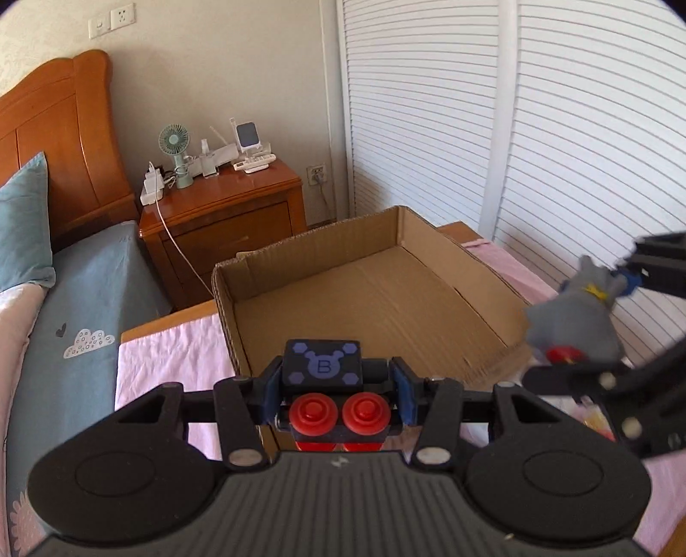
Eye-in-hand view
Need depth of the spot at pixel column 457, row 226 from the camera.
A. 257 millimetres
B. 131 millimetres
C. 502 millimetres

C

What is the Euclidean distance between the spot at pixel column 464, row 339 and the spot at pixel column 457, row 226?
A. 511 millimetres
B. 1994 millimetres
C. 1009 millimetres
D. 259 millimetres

D

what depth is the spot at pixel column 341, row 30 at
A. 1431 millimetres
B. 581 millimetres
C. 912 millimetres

C

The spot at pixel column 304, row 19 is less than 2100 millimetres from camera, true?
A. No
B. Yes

B

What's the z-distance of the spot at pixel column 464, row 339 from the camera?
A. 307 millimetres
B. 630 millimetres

A

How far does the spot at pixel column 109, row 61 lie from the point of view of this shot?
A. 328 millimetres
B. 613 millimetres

B

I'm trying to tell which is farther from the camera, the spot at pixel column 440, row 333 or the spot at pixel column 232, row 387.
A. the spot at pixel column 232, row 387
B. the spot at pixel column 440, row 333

B

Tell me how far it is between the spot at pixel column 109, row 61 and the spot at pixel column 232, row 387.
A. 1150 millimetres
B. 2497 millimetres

A

